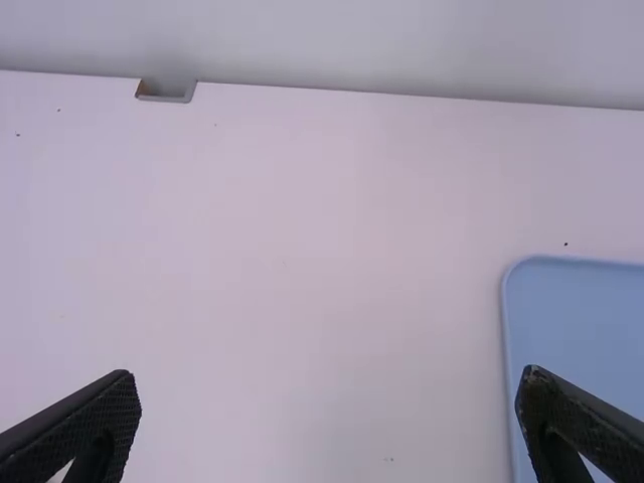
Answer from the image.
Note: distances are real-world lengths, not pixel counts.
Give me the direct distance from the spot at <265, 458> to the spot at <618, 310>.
Best guess: 30.6 centimetres.
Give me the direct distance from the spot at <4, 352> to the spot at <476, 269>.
Best guess: 40.2 centimetres.
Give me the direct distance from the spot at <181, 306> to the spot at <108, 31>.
Best guess: 31.3 centimetres.
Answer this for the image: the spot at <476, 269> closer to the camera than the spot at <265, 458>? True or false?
false
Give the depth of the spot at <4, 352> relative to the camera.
It's about 32.2 centimetres away.
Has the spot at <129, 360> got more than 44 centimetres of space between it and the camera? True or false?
false
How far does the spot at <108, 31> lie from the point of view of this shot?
Roughly 41.8 centimetres from the viewpoint.
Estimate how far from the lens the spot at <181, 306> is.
It's about 33.5 centimetres away.
